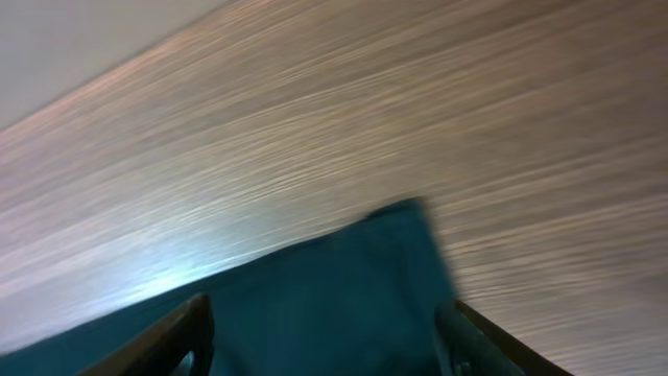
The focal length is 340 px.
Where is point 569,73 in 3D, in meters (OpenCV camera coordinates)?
(0.136, -0.065, 0.191)

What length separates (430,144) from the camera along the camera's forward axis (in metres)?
0.207

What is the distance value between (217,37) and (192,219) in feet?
0.505

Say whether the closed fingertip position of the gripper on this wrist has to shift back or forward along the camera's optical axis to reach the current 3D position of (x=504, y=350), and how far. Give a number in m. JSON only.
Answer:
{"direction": "back", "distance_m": 0.032}

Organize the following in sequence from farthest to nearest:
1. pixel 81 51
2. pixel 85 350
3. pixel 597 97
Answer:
pixel 81 51 > pixel 85 350 > pixel 597 97

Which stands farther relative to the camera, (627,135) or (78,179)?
(78,179)

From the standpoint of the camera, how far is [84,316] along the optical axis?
0.262 m

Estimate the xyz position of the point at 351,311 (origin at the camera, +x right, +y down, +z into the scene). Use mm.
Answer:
(12, 74, 200)

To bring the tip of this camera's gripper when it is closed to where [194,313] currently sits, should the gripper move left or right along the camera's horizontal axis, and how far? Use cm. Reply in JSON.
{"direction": "left", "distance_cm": 3.3}

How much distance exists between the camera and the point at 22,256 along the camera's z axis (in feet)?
0.981

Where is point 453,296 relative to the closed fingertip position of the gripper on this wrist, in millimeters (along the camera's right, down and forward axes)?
(67, 25, 90)

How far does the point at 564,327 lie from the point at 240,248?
0.191 m

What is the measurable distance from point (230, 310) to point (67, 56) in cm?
26.3

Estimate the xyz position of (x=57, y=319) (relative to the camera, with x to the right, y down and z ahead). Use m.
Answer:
(-0.219, 0.106, 0.269)

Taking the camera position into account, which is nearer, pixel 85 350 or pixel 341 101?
pixel 341 101

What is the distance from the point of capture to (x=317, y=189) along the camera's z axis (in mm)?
224

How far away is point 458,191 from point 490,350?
0.140 m

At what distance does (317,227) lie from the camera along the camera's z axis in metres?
0.218

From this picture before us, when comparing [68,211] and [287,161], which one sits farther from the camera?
[68,211]

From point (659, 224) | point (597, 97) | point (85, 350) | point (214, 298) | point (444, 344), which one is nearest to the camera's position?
point (444, 344)

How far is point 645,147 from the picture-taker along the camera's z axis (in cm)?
17.2

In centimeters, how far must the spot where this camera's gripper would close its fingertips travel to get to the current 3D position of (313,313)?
12.0

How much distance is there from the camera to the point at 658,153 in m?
0.170

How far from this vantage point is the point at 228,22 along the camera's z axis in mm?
283

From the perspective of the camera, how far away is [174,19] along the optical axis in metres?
0.287

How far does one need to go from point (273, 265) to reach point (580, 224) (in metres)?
0.176

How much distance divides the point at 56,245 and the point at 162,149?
0.128m
